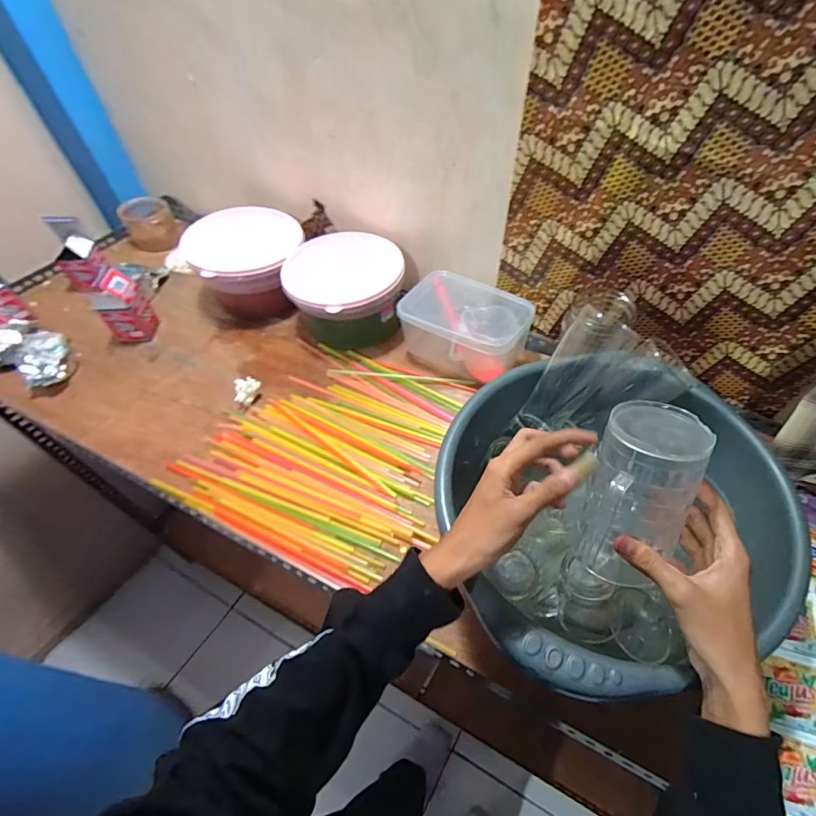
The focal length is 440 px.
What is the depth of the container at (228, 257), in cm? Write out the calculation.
Edge pixels: (170, 254), (292, 254)
Physical size ~ 22.4 cm
Size in pixels = 292 - 170 = 122 px
Distance from the camera = focal length * physical size / size in pixels = 440 * 22.4 / 122 = 80.8 cm
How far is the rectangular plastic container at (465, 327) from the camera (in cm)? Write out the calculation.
Edge pixels: (397, 305), (524, 348)
Physical size ~ 22.3 cm
Size in pixels = sqrt((524 - 397)**2 + (348 - 305)**2) = 134 px
Distance from the camera = focal length * physical size / size in pixels = 440 * 22.3 / 134 = 73.2 cm
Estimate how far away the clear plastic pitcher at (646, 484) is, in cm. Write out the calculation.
Edge pixels: (671, 405), (604, 582)
Physical size ~ 15.4 cm
Size in pixels = sqrt((671 - 604)**2 + (582 - 405)**2) = 189 px
Distance from the camera = focal length * physical size / size in pixels = 440 * 15.4 / 189 = 35.9 cm
